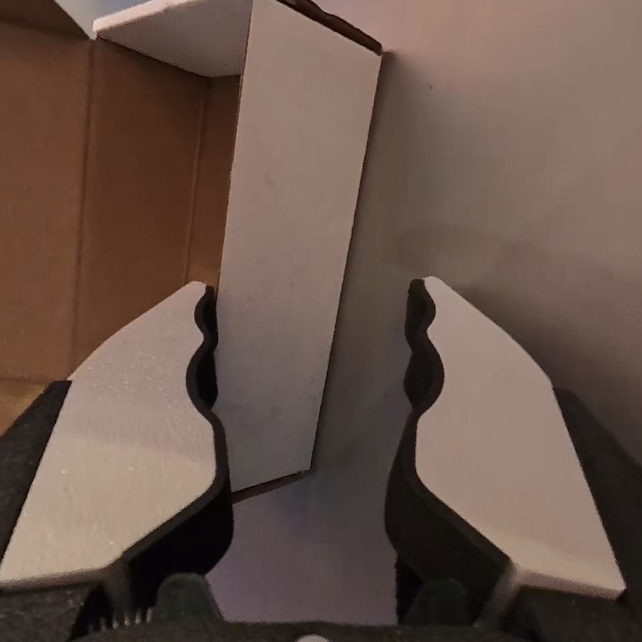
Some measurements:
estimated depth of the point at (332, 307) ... 17.3 cm
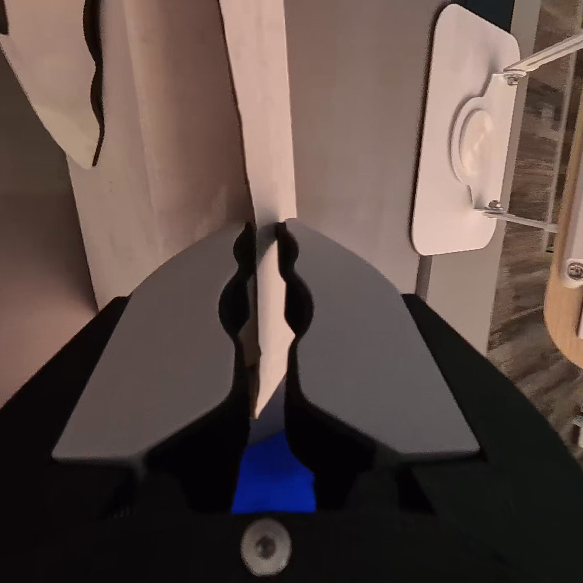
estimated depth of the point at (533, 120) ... 212.6 cm
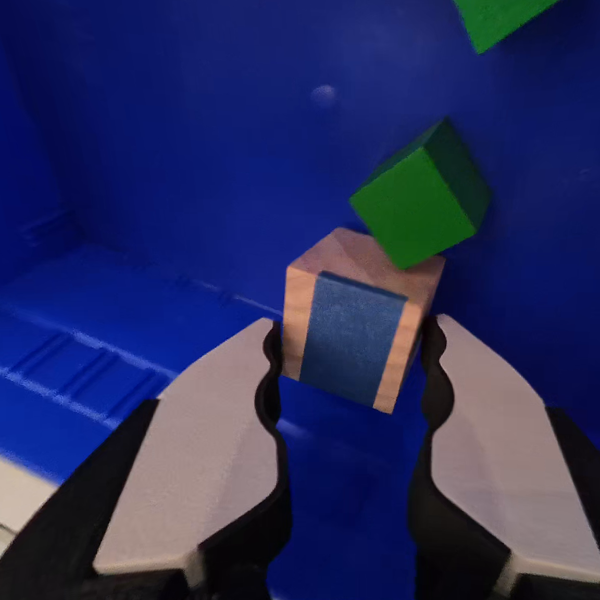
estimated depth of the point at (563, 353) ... 13.5 cm
